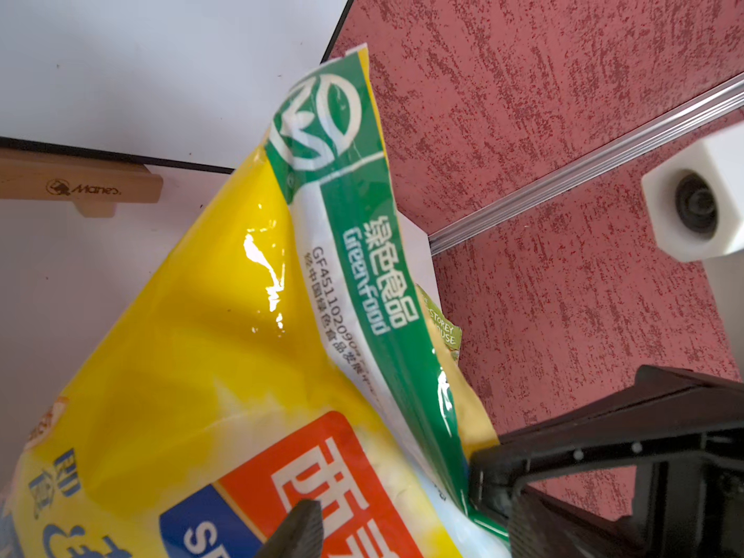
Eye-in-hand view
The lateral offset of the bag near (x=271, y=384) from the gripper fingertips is 0.043 meters left.
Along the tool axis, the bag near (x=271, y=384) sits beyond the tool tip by 0.021 meters.
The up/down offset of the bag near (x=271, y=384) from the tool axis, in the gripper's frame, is 0.024 meters up.
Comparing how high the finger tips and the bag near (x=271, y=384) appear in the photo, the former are lower.
